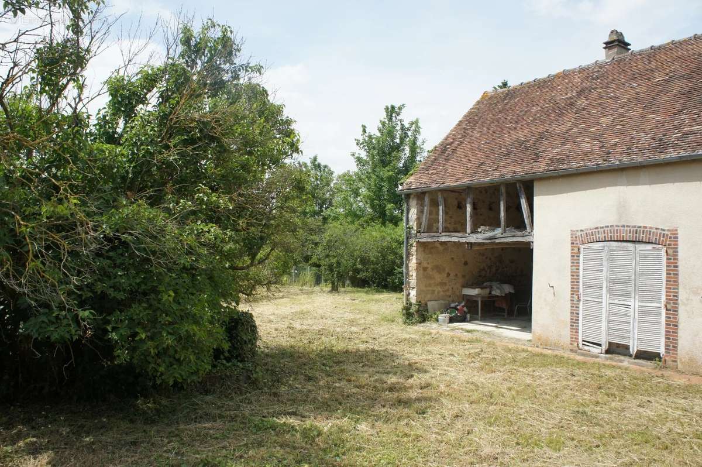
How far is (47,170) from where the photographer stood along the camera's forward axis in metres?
5.29

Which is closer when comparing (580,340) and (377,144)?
(580,340)

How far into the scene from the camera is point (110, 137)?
21.4 ft

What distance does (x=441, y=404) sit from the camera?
6.54m

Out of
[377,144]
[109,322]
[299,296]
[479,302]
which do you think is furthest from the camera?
[377,144]

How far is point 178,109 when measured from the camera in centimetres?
607

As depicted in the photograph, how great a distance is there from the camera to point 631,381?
24.8 feet

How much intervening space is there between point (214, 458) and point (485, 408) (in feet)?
11.0

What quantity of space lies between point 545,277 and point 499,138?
407 centimetres

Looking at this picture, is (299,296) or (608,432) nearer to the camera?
(608,432)

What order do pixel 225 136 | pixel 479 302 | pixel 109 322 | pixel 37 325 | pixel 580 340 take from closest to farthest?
pixel 37 325
pixel 109 322
pixel 225 136
pixel 580 340
pixel 479 302

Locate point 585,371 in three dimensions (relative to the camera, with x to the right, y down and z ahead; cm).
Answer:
(374, 220, 814)

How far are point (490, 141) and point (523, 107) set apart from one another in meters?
1.46

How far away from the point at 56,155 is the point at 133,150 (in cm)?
91

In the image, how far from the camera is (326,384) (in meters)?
7.44

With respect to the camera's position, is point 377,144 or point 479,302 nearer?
point 479,302

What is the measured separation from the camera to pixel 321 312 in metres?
15.0

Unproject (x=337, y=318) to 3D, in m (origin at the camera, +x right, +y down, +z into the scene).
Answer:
(-0.36, 2.32, 13.92)

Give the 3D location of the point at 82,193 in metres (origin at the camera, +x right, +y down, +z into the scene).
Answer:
(-2.84, -0.42, 5.41)

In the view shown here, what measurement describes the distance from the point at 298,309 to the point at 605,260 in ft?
30.5

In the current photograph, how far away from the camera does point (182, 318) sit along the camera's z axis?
17.6 feet

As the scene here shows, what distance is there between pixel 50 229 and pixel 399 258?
17.3 meters

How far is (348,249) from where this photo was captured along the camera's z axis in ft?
71.2
